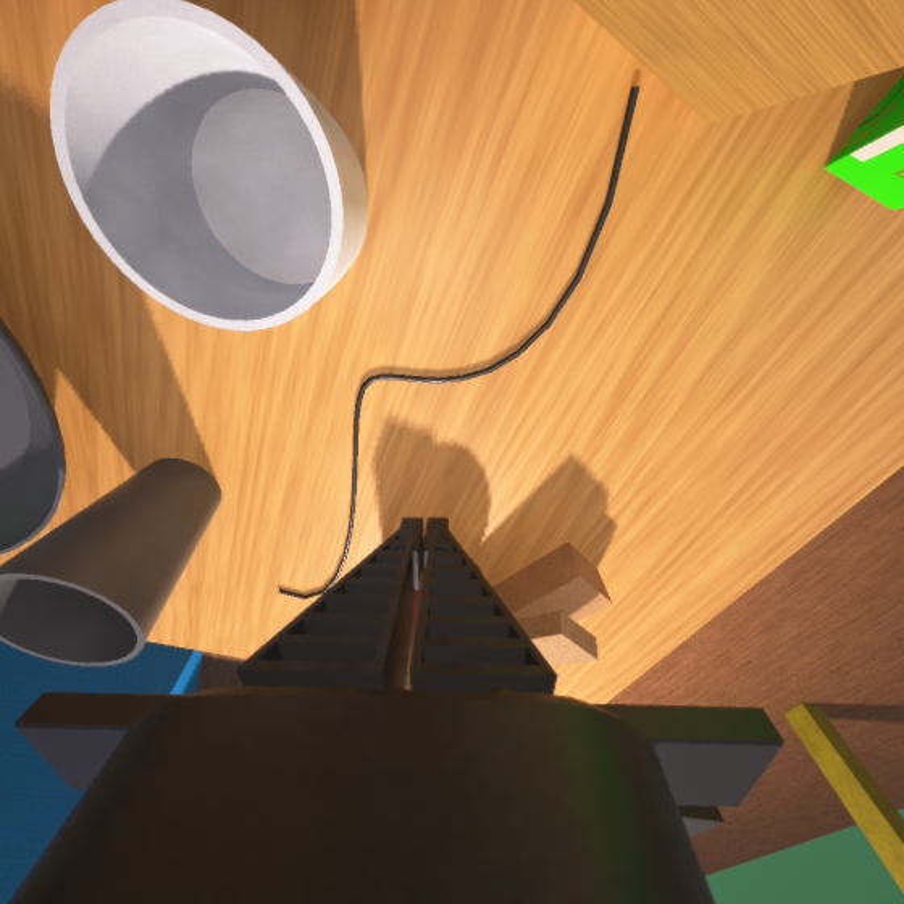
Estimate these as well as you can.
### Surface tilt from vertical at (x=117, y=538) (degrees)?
6

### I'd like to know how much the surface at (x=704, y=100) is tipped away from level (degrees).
90

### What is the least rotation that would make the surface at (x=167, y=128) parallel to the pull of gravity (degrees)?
3

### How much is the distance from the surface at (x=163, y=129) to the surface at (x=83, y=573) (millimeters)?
189

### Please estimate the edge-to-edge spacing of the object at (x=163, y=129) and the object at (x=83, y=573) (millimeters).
126

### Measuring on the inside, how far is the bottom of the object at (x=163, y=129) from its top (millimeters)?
65

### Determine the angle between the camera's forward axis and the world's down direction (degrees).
33

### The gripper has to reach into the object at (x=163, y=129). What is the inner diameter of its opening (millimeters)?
79

